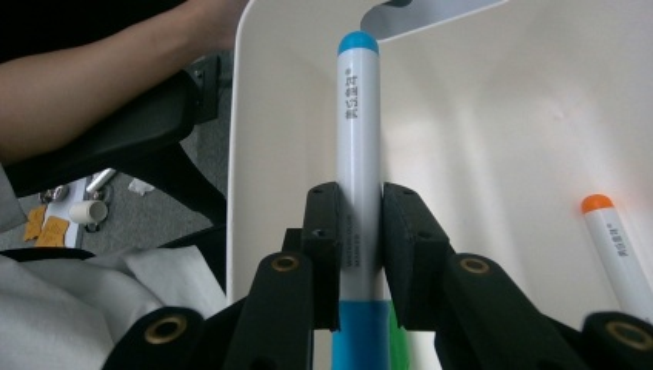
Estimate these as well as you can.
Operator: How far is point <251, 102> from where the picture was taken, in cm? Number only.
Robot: 14.1
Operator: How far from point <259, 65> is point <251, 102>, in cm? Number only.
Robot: 2.3
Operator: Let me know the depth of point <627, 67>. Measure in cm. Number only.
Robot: 16.9
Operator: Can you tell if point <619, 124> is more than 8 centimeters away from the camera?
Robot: Yep.
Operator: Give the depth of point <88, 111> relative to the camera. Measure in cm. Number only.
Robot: 31.1
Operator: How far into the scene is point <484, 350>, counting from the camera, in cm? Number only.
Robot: 5.2
